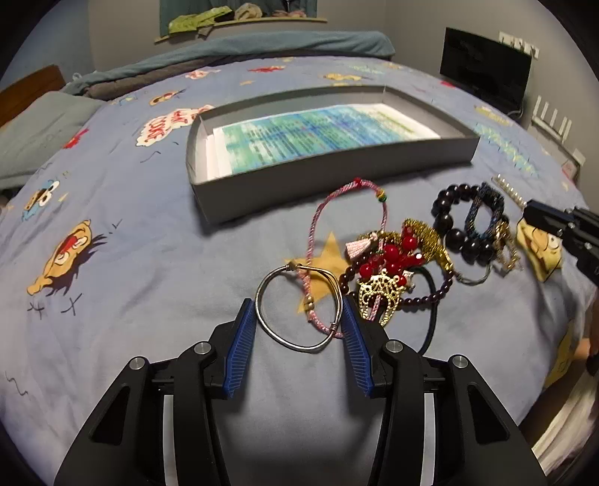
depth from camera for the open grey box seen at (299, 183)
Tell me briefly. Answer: From the lens, the open grey box seen at (299, 183) is about 15.4 cm away.
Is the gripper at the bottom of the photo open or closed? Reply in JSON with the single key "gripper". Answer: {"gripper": "open"}
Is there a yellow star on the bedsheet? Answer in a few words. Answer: Yes, there is.
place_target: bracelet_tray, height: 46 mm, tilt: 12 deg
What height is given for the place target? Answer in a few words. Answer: 46 mm
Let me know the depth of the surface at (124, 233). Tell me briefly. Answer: The range from the camera to the surface at (124, 233) is 15.9 cm.
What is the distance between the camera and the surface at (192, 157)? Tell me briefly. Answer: The surface at (192, 157) has a depth from the camera of 17.3 cm.
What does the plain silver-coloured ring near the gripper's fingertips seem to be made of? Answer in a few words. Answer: Shiny metal
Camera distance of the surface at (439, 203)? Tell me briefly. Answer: Relative to the camera, the surface at (439, 203) sits at a depth of 14.8 cm.
